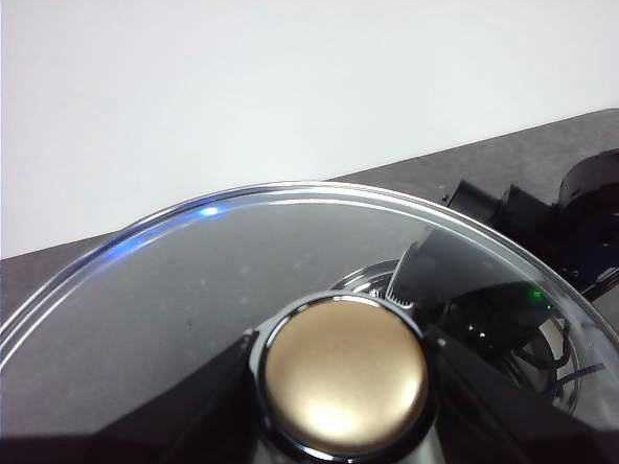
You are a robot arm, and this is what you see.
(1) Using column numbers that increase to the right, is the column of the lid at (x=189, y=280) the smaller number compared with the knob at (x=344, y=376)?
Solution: Yes
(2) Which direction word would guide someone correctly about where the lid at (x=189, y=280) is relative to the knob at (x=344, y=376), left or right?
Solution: Left
